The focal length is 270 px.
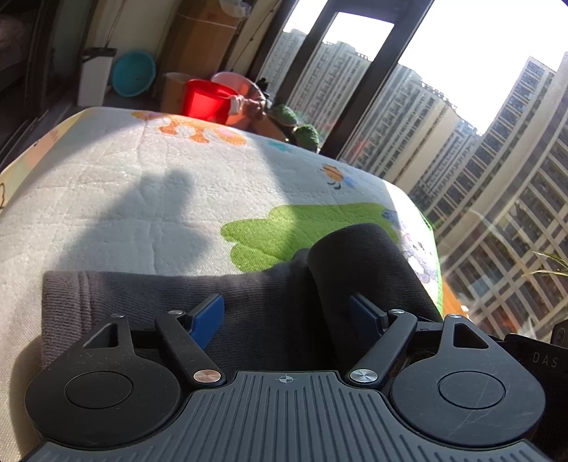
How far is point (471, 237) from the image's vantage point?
33.21 inches

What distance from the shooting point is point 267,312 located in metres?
0.160

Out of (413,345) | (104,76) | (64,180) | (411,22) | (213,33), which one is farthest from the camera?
(213,33)

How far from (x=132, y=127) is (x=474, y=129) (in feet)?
3.607

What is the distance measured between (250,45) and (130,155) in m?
2.184

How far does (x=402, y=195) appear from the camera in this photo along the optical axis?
540mm

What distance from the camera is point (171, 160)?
0.274 meters

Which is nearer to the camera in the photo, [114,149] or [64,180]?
[64,180]

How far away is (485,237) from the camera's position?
80.2 centimetres

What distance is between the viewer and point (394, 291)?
0.137 m

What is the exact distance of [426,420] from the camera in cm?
4.2

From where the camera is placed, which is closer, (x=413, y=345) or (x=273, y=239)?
(x=413, y=345)

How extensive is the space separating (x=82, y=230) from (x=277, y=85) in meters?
1.958

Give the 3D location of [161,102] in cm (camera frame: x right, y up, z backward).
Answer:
(-83.4, 89.3, -149.3)

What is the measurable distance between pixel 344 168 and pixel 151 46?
194.1cm

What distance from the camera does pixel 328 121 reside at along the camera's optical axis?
1.372m

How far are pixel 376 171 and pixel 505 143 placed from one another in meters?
0.615

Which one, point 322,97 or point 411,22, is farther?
point 322,97

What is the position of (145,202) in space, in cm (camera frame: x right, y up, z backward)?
(-12.1, 2.9, -20.6)

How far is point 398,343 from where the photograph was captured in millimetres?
74

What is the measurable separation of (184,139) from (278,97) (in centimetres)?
158.3

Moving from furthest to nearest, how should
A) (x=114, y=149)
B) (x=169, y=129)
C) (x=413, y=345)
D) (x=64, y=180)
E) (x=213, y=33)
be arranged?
(x=213, y=33) > (x=169, y=129) > (x=114, y=149) > (x=64, y=180) > (x=413, y=345)

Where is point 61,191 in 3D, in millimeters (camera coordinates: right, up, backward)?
(-195, 38, -169)
